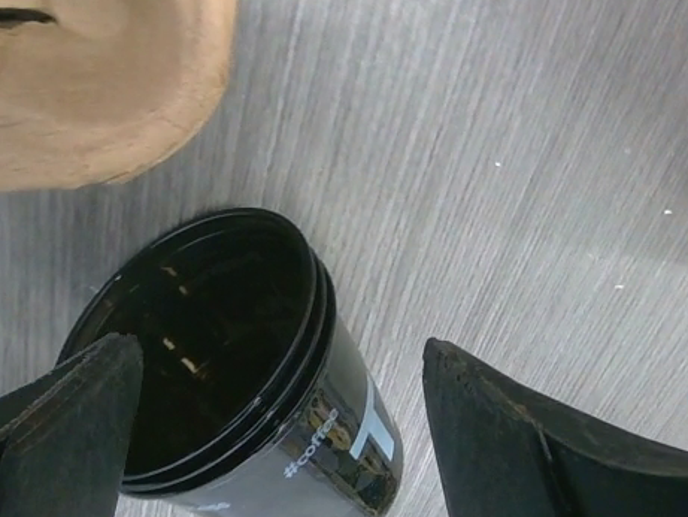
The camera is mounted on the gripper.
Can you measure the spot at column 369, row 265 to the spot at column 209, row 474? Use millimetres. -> 104 mm
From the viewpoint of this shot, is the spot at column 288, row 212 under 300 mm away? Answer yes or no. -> yes
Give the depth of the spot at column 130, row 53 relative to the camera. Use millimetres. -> 135 mm
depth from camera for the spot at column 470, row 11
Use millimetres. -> 184 mm
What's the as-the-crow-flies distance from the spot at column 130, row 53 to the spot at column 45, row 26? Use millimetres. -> 26 mm
